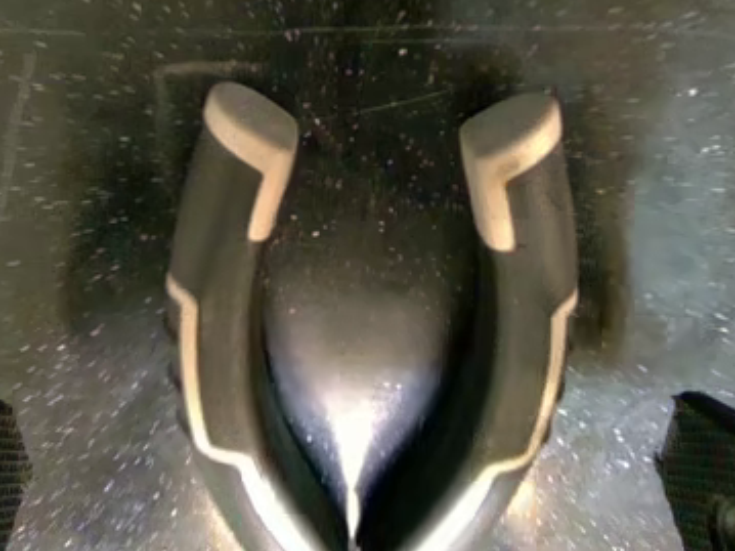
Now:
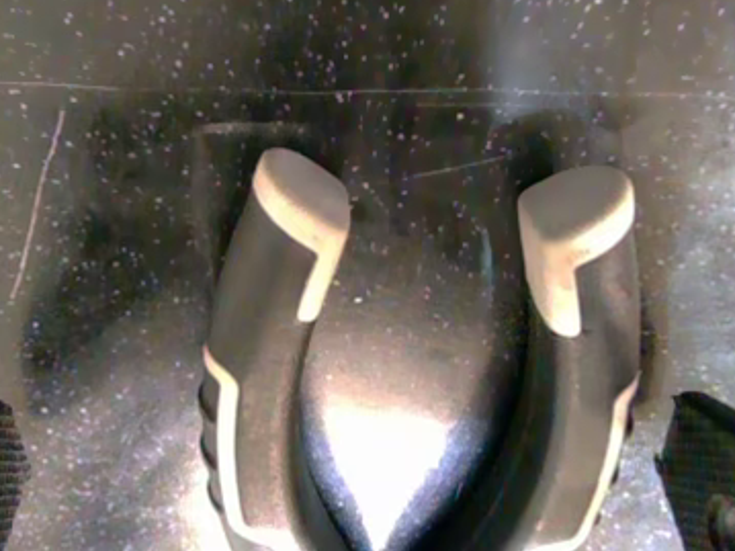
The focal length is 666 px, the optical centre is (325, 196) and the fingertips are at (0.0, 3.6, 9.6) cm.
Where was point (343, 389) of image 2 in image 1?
[306, 322]
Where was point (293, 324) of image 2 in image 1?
[245, 244]
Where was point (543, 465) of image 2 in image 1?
[491, 382]
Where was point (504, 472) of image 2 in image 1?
[459, 398]
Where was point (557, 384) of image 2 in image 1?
[498, 300]
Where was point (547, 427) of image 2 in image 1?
[493, 344]
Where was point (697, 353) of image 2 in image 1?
[642, 281]
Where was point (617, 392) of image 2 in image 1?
[554, 305]
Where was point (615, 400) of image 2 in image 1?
[553, 313]
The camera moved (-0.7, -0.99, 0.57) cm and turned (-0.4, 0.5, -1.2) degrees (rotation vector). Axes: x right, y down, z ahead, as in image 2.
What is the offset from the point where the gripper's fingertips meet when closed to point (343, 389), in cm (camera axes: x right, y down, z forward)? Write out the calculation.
In image 1: (306, 322)
Lens distortion: small
Corrected for the turn = (306, 322) rotated by (0.4, -0.5, 1.2) degrees = (298, 317)
Disparity in y = 317 - 389 = -72 px
Pixels from centre = 317 - 196 = 121 px
Depth = (focal length * move down - pixels from centre * move ahead) / disparity = (666 * (-0.99) - 121 * 0.57) / (-72) = (-659.34 - 68.97) / (-72) = -728.31 / (-72) = 10.1 cm
Right of the camera = (x - centre x) * depth / focal length = (343 - 325) * 10.1 / 666 = 0.3 cm
Down from the camera = (y - centre y) * depth / focal length = (389 - 196) * 10.1 / 666 = 2.9 cm
From the fingertips = (right, down, depth) - fingertips = (0.3, 2.9, 10.1) - (0.0, 3.6, 9.6) = (0.3, -0.7, 0.5) cm
Between the fingers? maybe
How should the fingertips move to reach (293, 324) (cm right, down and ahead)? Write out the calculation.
In image 1: (245, 244)
Lens distortion: small
Corrected for the turn = (245, 244) rotated by (0.4, -0.5, 1.2) degrees = (238, 238)
Disparity in y = 238 - 324 = -86 px
Pixels from centre = 238 - 196 = 42 px
Depth = (focal length * move down - pixels from centre * move ahead) / disparity = (666 * (-0.99) - 42 * 0.57) / (-86) = (-659.34 - 23.94) / (-86) = -683.28 / (-86) = 7.9 cm
Right of the camera = (x - centre x) * depth / focal length = (293 - 325) * 7.9 / 666 = -0.4 cm
Down from the camera = (y - centre y) * depth / focal length = (324 - 196) * 7.9 / 666 = 1.5 cm
From the fingertips = (right, down, depth) - fingertips = (-0.4, 1.5, 7.9) - (0.0, 3.6, 9.6) = (-0.4, -2.1, -1.7) cm
Between the fingers? no
